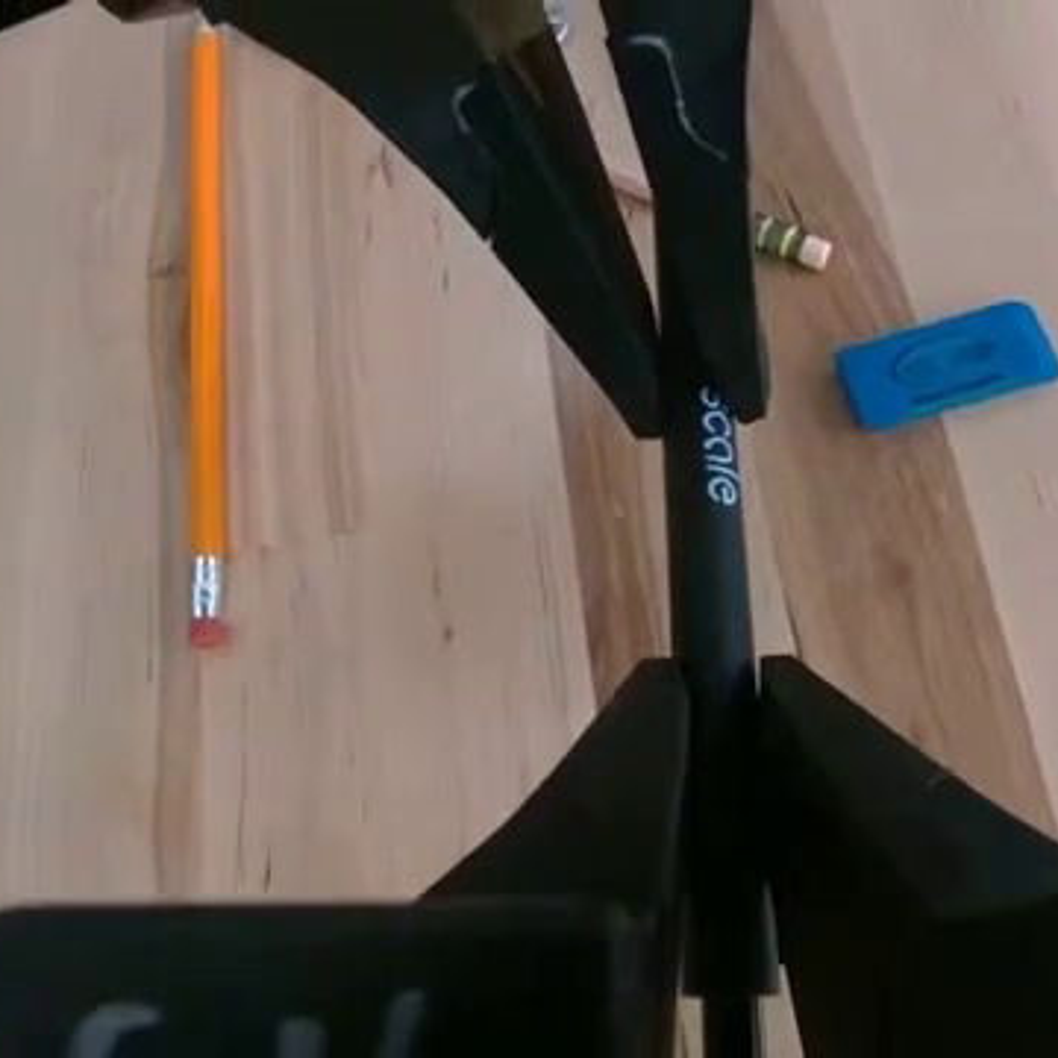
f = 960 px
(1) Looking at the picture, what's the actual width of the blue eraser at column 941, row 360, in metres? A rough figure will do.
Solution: 0.02
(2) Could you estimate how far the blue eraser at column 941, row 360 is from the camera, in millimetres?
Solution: 215
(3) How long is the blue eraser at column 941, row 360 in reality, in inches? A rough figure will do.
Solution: 2
